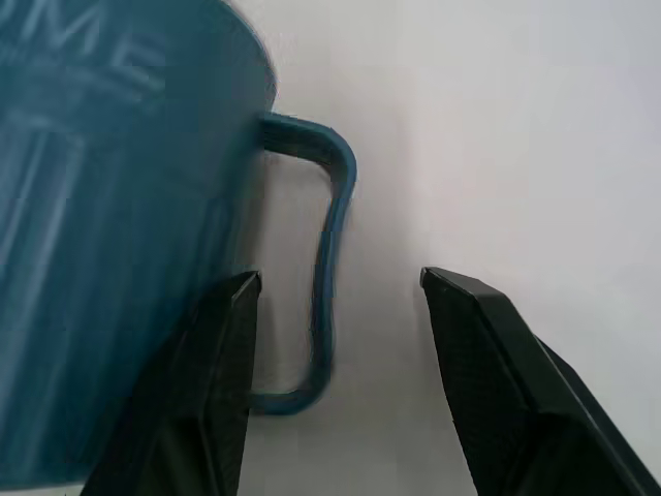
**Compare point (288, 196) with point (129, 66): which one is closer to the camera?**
Going with point (129, 66).

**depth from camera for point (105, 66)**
Its depth is about 6.7 cm.

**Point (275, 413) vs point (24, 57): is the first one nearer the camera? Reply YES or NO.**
NO

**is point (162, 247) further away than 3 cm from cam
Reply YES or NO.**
YES

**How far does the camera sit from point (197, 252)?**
Its depth is about 8.0 cm.

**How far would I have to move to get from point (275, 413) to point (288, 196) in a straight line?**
5.9 cm or so.

